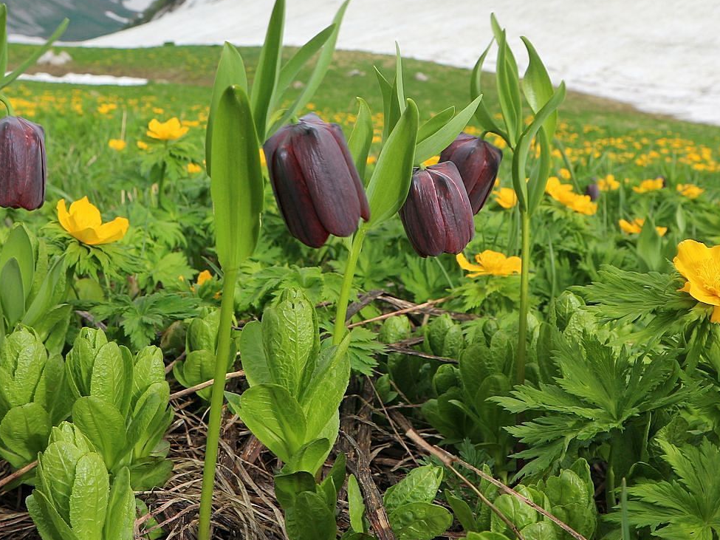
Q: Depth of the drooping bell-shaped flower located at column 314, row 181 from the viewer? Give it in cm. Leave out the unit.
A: 27.5
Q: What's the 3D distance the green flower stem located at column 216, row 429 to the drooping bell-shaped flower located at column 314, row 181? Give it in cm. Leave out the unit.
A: 8.9
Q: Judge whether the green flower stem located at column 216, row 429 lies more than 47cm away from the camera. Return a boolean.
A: False
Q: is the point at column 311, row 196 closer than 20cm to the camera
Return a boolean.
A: False
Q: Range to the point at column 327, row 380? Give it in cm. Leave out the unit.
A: 31.5
